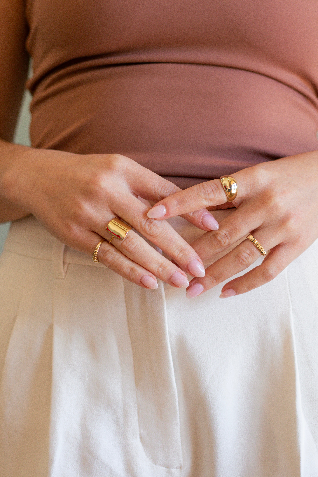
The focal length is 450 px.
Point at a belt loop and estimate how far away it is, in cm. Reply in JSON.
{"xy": [58, 260], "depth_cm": 48.2}
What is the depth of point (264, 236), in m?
0.43
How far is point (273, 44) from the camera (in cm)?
48.8
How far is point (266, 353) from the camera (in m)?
0.45
